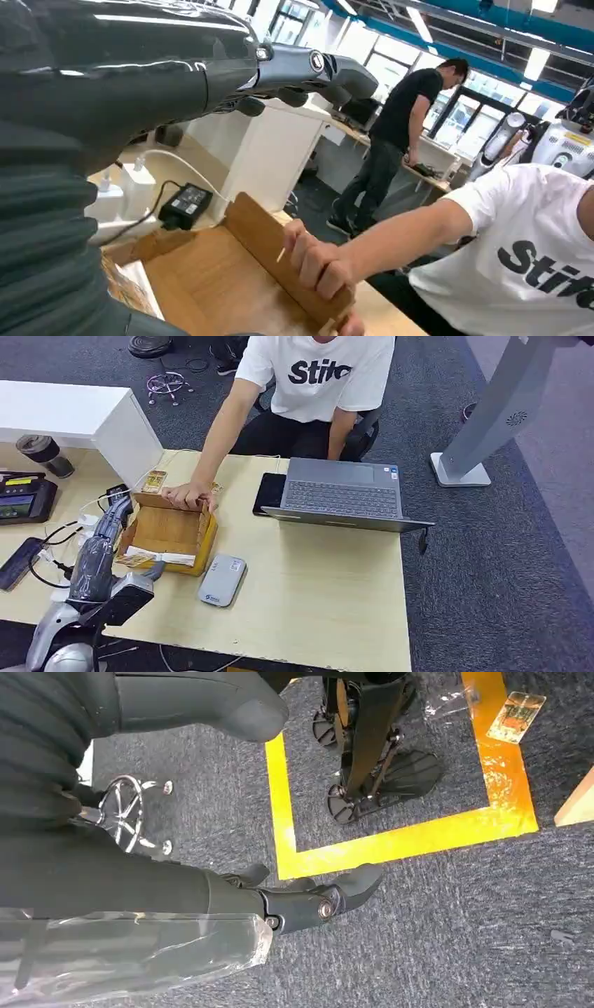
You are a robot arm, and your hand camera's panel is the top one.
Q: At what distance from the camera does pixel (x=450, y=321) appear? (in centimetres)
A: 67.3 cm
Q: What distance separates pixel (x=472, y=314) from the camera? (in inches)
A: 25.3 in
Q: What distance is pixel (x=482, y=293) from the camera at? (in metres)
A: 0.629 m
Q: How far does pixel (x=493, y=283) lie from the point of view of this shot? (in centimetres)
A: 61.2 cm
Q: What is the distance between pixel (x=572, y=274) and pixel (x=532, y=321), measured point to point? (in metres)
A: 0.122 m
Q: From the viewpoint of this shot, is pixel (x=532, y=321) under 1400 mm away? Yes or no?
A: yes
